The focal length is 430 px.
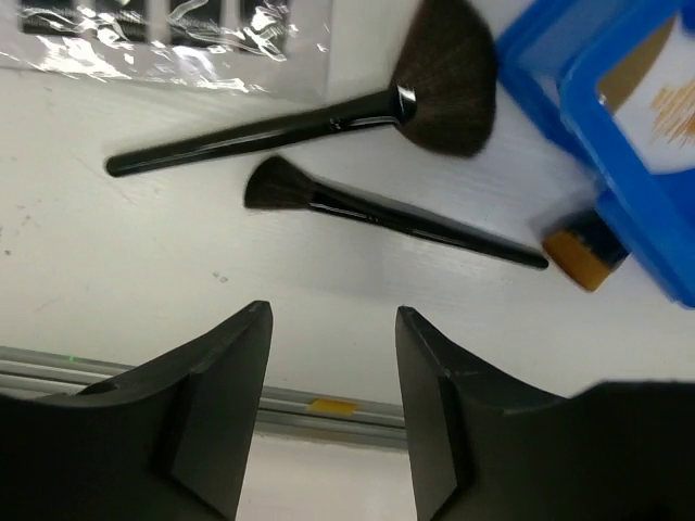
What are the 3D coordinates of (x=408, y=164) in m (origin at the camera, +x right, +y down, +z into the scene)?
(0.031, -0.051, 0.217)

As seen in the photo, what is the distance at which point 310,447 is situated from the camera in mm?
324

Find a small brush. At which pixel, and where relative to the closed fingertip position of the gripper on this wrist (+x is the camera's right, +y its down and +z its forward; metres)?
[390, 215], offset (0.029, -0.043, 0.078)

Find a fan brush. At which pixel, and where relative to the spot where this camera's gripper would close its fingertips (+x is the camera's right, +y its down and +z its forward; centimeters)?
(327, 114), offset (-0.3, -8.6, 4.7)

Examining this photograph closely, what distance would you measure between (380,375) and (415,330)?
0.192m

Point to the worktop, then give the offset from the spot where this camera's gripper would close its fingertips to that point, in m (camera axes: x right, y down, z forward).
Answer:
(108,249), offset (-0.127, -0.025, 0.086)

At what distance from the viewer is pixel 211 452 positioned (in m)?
0.086

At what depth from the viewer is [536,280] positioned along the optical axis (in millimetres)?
259

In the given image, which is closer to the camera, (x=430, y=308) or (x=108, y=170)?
(x=108, y=170)

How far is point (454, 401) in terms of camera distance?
0.226ft

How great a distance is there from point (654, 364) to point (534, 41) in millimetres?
257

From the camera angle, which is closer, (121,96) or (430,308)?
(121,96)

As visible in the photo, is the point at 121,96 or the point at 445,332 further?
the point at 445,332

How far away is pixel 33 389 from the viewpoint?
0.919 feet

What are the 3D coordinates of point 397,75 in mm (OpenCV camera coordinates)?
(23, -86, 194)

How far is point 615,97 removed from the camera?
0.176 meters

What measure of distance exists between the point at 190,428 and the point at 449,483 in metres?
0.045

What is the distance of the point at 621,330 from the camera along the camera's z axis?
0.284 m

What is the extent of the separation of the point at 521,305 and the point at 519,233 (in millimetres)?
53

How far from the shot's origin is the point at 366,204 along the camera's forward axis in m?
0.225
